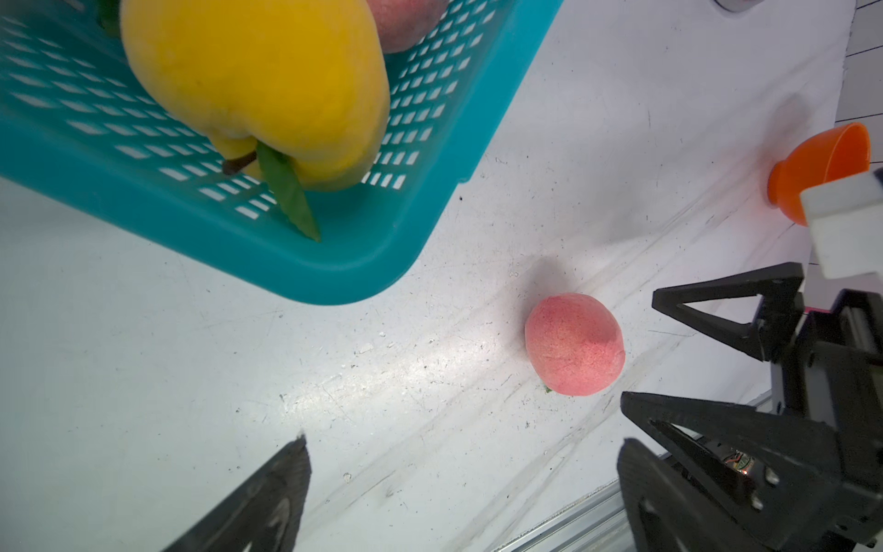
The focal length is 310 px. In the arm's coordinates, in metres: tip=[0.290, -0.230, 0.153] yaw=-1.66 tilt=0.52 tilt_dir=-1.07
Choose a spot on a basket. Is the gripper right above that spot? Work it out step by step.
Basket: at (93, 146)
Where the gripper would land: (371, 319)
Error right in the picture ≈ -0.084 m
Error up in the picture ≈ 0.084 m
Picture right, in the arm's axes = (cos(yaw), sin(yaw)) = (cos(-1.66), sin(-1.66)) = (-0.089, -0.996)
Picture up, in the arm's axes = (-sin(yaw), cos(yaw)) = (0.996, -0.089)
Move = error right * picture right + error up * picture up = -0.084 * (-0.089, -0.996) + 0.084 * (0.996, -0.089) = (0.091, 0.076) m
Target = tip + move = (0.290, -0.230) + (0.091, 0.076) = (0.381, -0.154) m
Length of the move = sqrt(0.091^2 + 0.076^2) = 0.119 m
Lined up (within 0.02 m)? 0.119 >= 0.02, so no
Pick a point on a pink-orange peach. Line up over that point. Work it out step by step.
Pink-orange peach: at (571, 328)
Where the gripper would land: (371, 319)
Error right in the picture ≈ 0.130 m
Error up in the picture ≈ -0.008 m
Picture right, in the arm's axes = (cos(yaw), sin(yaw)) = (cos(-1.66), sin(-1.66)) = (-0.089, -0.996)
Picture up, in the arm's axes = (-sin(yaw), cos(yaw)) = (0.996, -0.089)
Move = error right * picture right + error up * picture up = 0.130 * (-0.089, -0.996) + (-0.008) * (0.996, -0.089) = (-0.020, -0.129) m
Target = tip + move = (0.290, -0.230) + (-0.020, -0.129) = (0.270, -0.359) m
Length of the move = sqrt((-0.020)^2 + (-0.129)^2) = 0.131 m
Already lined up (within 0.02 m)? 0.131 >= 0.02, so no
